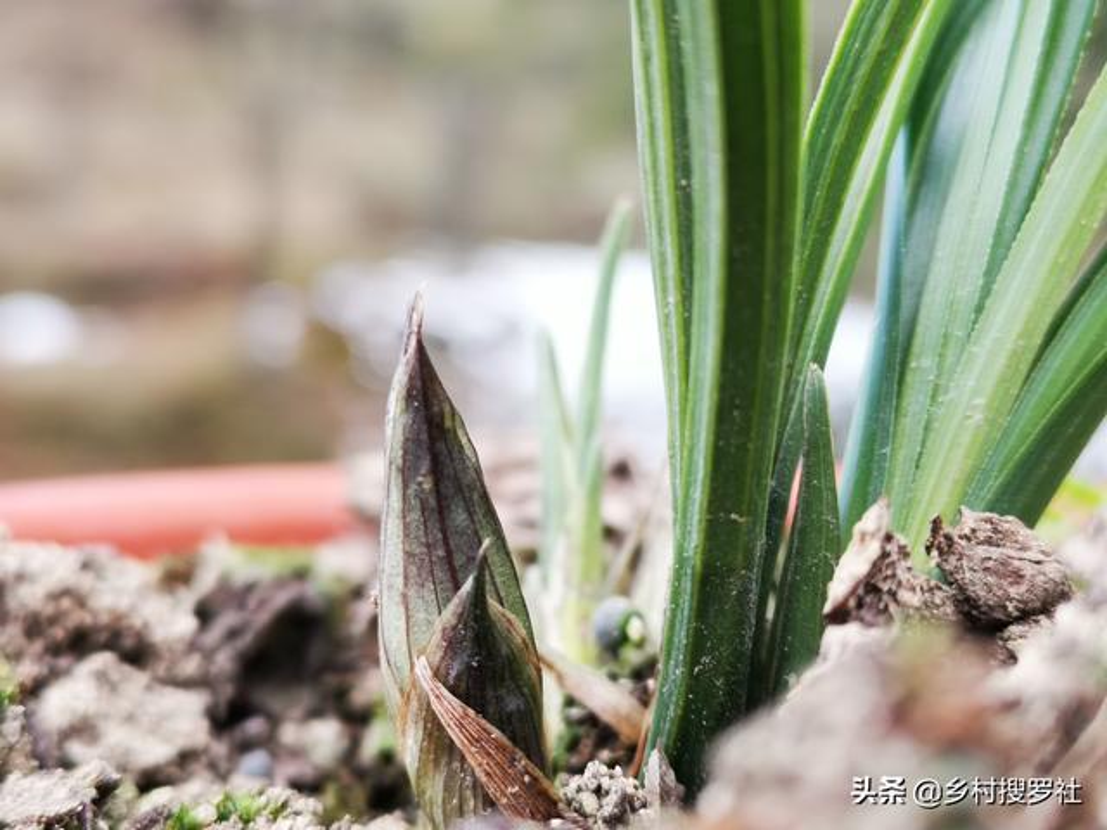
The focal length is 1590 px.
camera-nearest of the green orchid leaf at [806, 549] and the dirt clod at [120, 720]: the green orchid leaf
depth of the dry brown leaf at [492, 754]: 13.0 cm
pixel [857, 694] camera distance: 9.4 cm
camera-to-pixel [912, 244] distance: 14.3 cm
